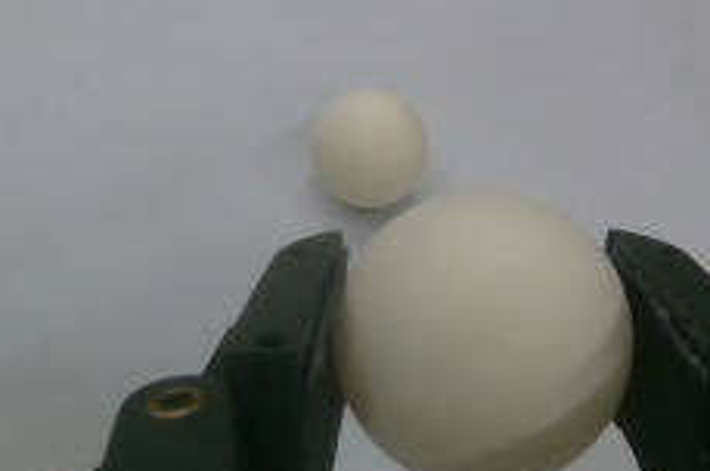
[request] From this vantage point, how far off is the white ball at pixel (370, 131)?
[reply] The depth of the white ball at pixel (370, 131) is 21.3 cm.
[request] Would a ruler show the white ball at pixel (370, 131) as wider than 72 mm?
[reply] No.
